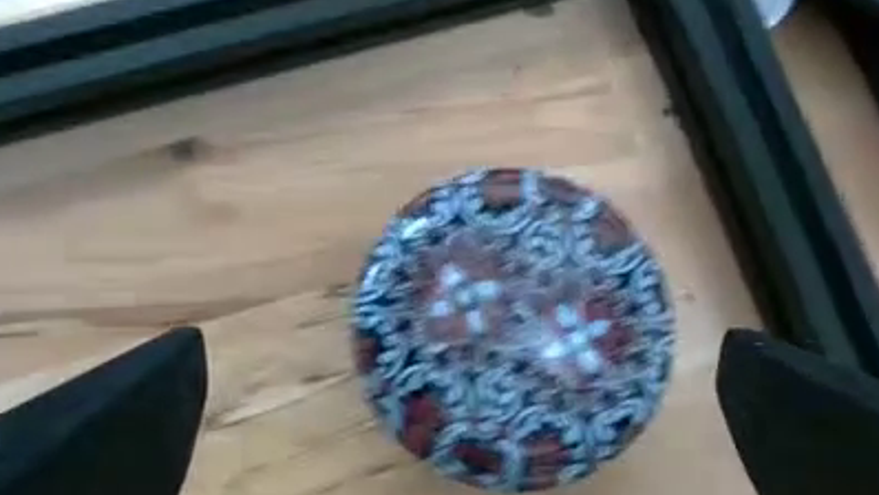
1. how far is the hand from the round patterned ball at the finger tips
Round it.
Around 0.03 m
